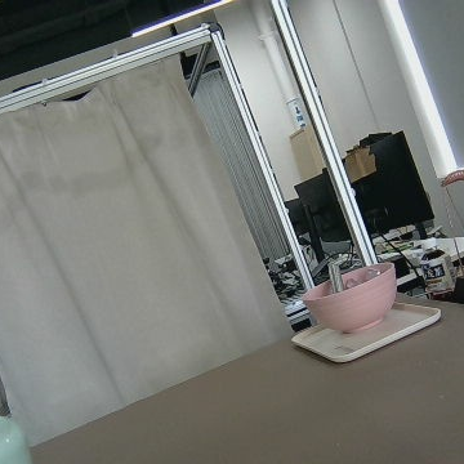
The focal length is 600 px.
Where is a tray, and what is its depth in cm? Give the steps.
Pixel: (404, 319)
Opposite edges: (309, 349), (440, 312)
Apparent size = √((440 - 309)² + (349 - 312)²) = 136 px
Physical size ≈ 25.2 cm
Distance = focal length × physical size / apparent size = 600 × 25.2 / 136 = 111.2 cm
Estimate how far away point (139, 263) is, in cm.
190.0
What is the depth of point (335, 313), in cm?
115.0
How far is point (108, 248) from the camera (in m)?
1.88
